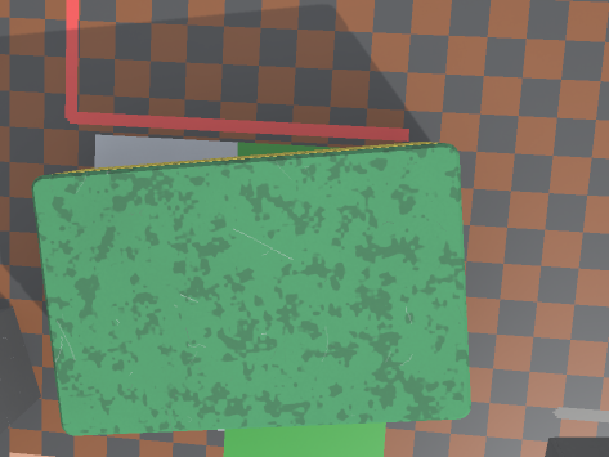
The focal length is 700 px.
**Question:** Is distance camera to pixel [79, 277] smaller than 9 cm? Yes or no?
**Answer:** no

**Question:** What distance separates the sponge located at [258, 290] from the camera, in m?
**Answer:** 0.187

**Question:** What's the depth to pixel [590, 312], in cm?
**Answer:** 22.5

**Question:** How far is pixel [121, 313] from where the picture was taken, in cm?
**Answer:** 18.9

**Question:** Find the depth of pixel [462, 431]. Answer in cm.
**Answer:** 23.1

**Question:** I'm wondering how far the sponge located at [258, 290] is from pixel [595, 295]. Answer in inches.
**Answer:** 4.3

